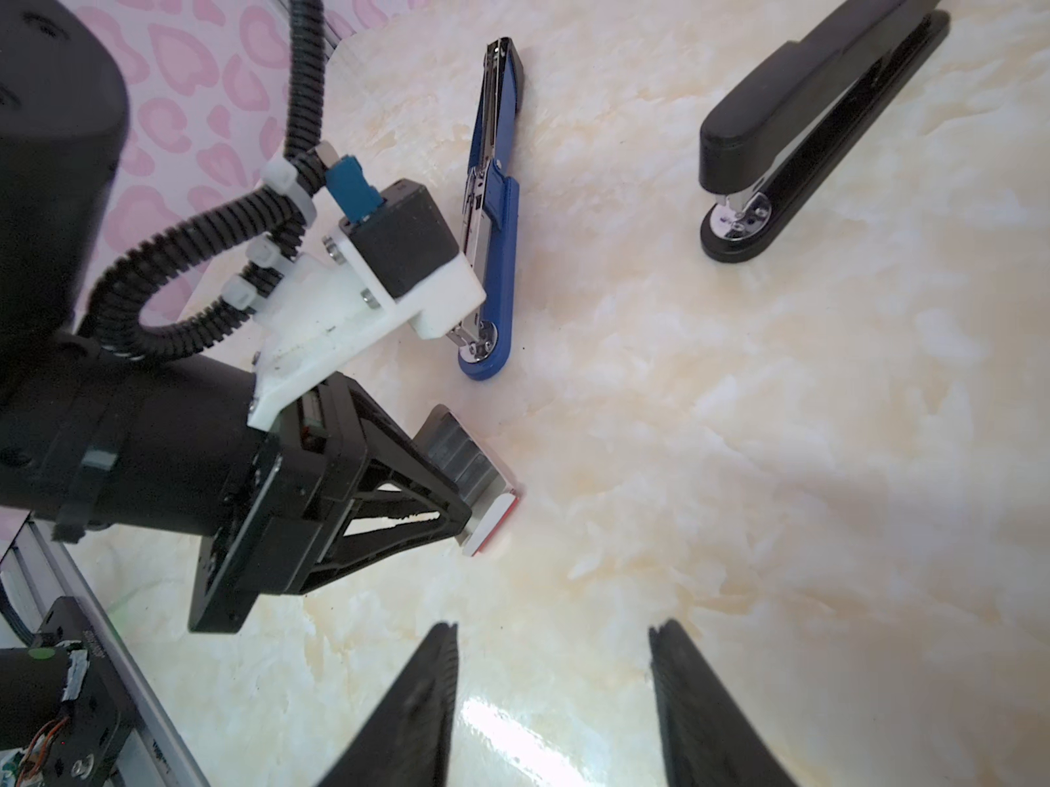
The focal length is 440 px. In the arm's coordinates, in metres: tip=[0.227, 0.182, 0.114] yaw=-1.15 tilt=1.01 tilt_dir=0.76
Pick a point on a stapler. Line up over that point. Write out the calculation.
Stapler: at (779, 132)
Where the gripper would land: (670, 636)
Gap right in the picture ≈ 0.082 m
Gap up in the picture ≈ 0.175 m
Picture right, in the arm's axes = (cos(yaw), sin(yaw)) = (cos(-1.15), sin(-1.15)) = (0.408, -0.913)
Picture up, in the arm's axes = (-sin(yaw), cos(yaw)) = (0.913, 0.408)
Move = gap right · picture right + gap up · picture up = 0.082 · (0.408, -0.913) + 0.175 · (0.913, 0.408) = (0.193, -0.003) m
Target = tip + move = (0.227, 0.182) + (0.193, -0.003) = (0.420, 0.179) m
Length of the move = √(0.193² + (-0.003)²) = 0.193 m
Lined up to begin with (within 0.02 m)? 0.193 ≥ 0.02, so no
